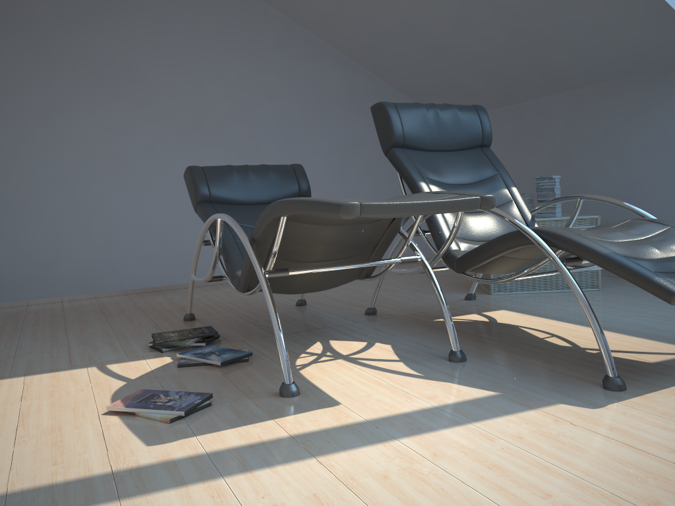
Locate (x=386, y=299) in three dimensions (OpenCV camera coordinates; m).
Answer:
(0.34, 0.32, 4.07)

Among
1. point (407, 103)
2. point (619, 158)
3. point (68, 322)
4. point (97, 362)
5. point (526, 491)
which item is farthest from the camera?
point (619, 158)

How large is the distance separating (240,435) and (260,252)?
92 cm

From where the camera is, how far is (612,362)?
6.65ft

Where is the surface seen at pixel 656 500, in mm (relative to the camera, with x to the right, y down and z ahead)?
(705, 546, 1290)

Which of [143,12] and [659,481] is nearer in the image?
[659,481]

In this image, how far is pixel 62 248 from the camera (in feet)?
15.5

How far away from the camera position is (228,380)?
2352mm

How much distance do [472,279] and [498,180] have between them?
0.86 meters

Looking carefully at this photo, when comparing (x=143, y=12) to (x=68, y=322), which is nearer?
(x=68, y=322)

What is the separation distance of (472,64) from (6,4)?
12.3 feet

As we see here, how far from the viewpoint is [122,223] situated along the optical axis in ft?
16.2

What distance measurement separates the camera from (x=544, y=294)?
3.94 m

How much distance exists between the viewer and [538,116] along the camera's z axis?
5124 mm

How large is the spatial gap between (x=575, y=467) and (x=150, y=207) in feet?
14.1

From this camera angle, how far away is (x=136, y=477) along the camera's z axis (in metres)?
1.53

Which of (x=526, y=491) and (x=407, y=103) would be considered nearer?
(x=526, y=491)

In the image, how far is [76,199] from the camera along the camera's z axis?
4.76 metres

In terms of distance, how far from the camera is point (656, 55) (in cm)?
397

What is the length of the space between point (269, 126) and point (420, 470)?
14.5 feet

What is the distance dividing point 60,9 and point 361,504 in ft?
15.5

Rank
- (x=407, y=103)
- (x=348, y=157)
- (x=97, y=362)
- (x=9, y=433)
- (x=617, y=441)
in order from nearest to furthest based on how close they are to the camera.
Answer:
(x=617, y=441) → (x=9, y=433) → (x=97, y=362) → (x=407, y=103) → (x=348, y=157)

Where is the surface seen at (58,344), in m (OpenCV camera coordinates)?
(-1.51, 0.50, 3.16)
